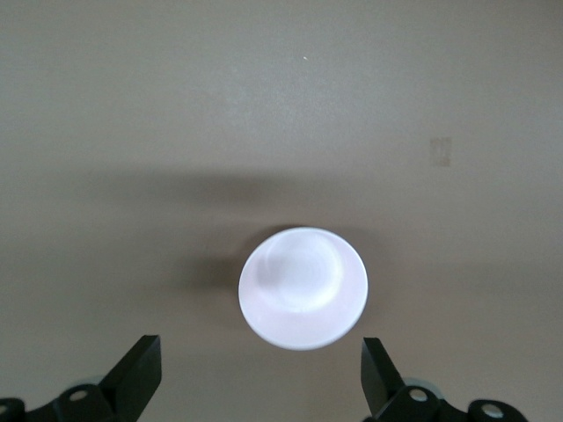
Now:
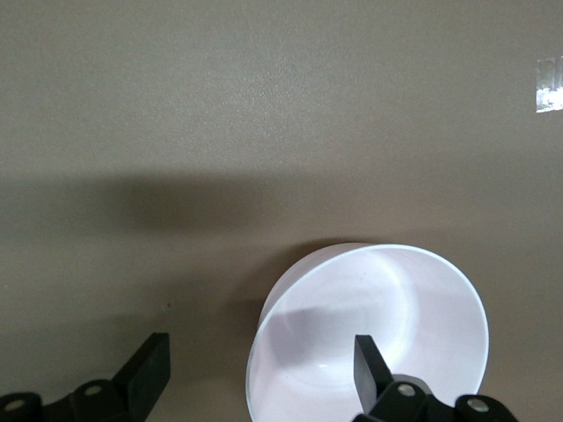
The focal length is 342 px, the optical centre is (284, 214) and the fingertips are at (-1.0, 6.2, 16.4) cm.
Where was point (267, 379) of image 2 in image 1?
[252, 292]
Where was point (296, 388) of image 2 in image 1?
[267, 302]
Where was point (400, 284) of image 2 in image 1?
[335, 256]
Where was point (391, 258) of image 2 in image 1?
[329, 238]
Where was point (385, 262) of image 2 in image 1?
[326, 241]
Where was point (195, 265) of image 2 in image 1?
[223, 227]
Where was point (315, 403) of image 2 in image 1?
[275, 313]
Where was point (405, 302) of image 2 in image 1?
[336, 266]
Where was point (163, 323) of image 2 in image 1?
[203, 256]
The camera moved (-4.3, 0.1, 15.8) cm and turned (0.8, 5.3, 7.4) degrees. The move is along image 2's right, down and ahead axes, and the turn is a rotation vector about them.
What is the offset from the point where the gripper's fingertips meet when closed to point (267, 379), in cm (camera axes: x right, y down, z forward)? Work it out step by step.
Same point in image 1: (252, 292)
Lens distortion: small
Without the rotation = (252, 292) rotated by (-0.8, -5.3, -7.4) degrees = (230, 304)
Shift in y = 304 − 379 = -75 px
Pixels from centre = 304 − 214 = 90 px
Depth = (focal length × move down − pixels from centre × move ahead) / shift = (342 × 0.1 − 90 × 15.8) / (-75) = (34.2 − 1422) / (-75) = -1387.8 / (-75) = 18.5 cm
Right of the camera = (x − centre x) × depth / focal length = (267 − 284) × 18.5 / 342 = -0.9 cm
Down from the camera = (y − centre y) × depth / focal length = (379 − 214) × 18.5 / 342 = 8.9 cm
Offset = (right, down, depth) − fingertips = (-0.9, 8.9, 18.5) − (-1.0, 6.2, 16.4) = (0.1, 2.7, 2.1) cm
Between the fingers? no
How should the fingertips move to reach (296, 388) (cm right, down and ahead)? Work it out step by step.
Same point in image 1: (267, 302)
Lens distortion: small
Without the rotation = (267, 302) rotated by (-0.8, -5.3, -7.4) degrees = (247, 311)
Shift in y = 311 − 388 = -77 px
Pixels from centre = 311 − 214 = 97 px
Depth = (focal length × move down − pixels from centre × move ahead) / shift = (342 × 0.1 − 97 × 15.8) / (-77) = (34.2 − 1532.6) / (-77) = -1498.4 / (-77) = 19.5 cm
Right of the camera = (x − centre x) × depth / focal length = (296 − 284) × 19.5 / 342 = 0.7 cm
Down from the camera = (y − centre y) × depth / focal length = (388 − 214) × 19.5 / 342 = 9.9 cm
Offset = (right, down, depth) − fingertips = (0.7, 9.9, 19.5) − (-1.0, 6.2, 16.4) = (1.7, 3.7, 3.1) cm
Between the fingers? no
